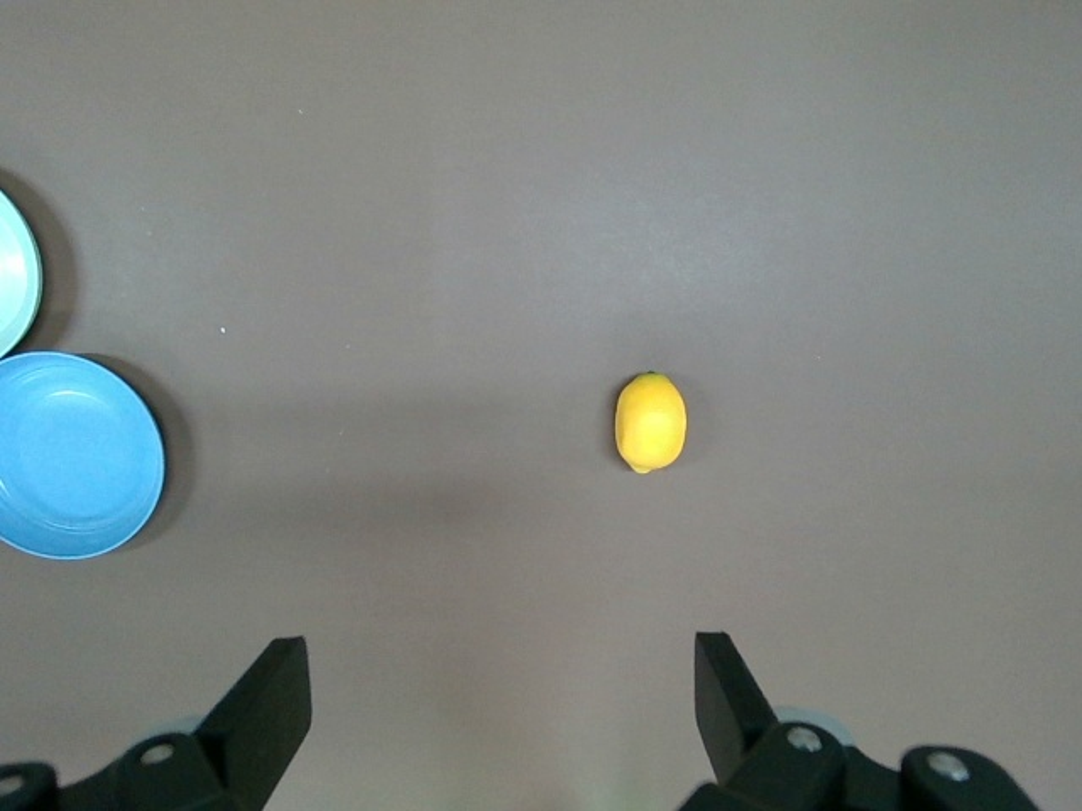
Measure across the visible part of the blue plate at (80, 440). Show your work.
Physical size ~ 19.0 cm
Edges: (81, 359), (81, 556)
Size in pixels = 556 - 359 = 197 px
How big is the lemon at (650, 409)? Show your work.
Physical size ~ 8.7 cm
Edges: (650, 372), (650, 470)
Size in pixels = 470 - 372 = 98 px
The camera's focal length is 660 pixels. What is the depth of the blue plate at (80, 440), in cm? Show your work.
Distance from the camera = focal length * physical size / size in pixels = 660 * 19.0 / 197 = 63.7 cm
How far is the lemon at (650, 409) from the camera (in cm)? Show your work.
Distance from the camera = focal length * physical size / size in pixels = 660 * 8.7 / 98 = 58.6 cm
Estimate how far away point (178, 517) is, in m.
0.64
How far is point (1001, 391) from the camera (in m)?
0.61
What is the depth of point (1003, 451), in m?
0.62
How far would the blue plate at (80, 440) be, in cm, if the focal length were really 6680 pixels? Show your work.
Distance from the camera = focal length * physical size / size in pixels = 6680 * 19.0 / 197 = 644.3 cm
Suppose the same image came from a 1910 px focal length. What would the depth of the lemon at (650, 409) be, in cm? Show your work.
Distance from the camera = focal length * physical size / size in pixels = 1910 * 8.7 / 98 = 169.6 cm
